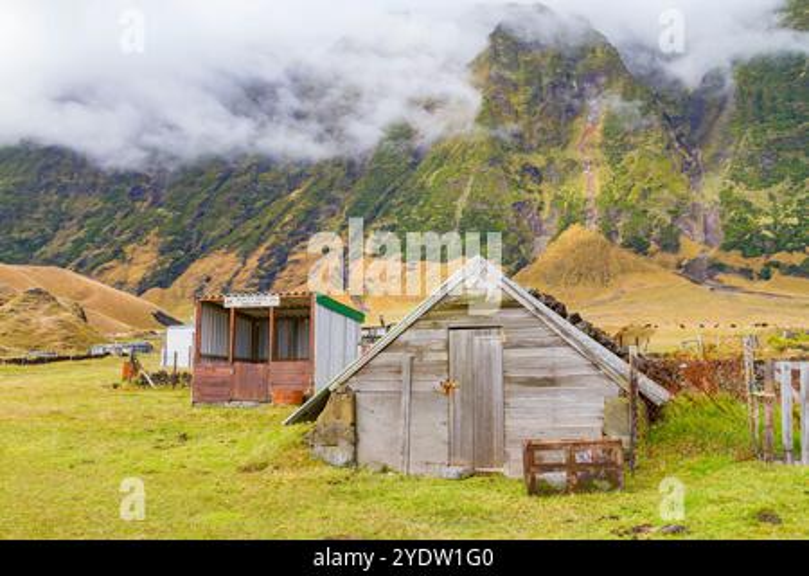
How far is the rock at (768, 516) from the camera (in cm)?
993.8
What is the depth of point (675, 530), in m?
9.594
